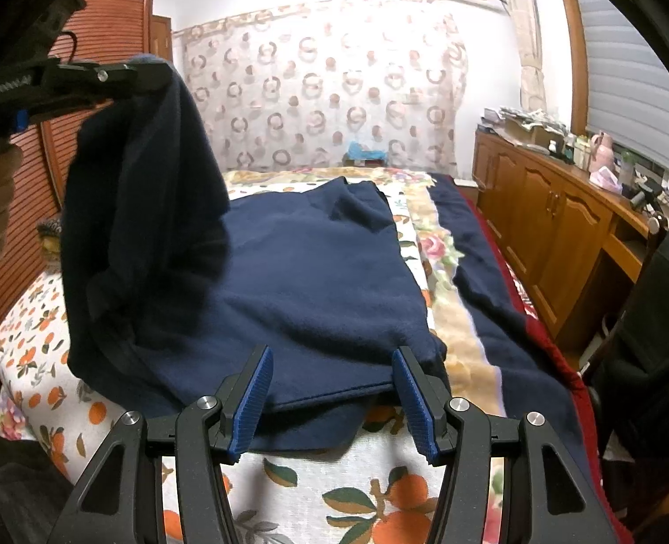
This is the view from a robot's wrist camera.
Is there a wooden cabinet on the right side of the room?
Yes, there is a brown wooden cabinet on the right.
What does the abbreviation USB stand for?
Universal Serial Bus
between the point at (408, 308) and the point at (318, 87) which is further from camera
point at (318, 87)
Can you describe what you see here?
A navy garment is spread over a bed with an orange-fruit-patterned cover, with part of it lifted up by another gripper at the left, while wooden cabinets and a patterned curtain are visible behind.
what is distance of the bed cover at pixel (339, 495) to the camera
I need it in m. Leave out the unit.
0.10
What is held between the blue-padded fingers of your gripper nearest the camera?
Nothing visible; the fingers are open
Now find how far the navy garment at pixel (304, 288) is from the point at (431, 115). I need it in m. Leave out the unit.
2.09
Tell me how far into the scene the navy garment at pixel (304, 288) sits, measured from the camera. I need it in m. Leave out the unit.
0.19
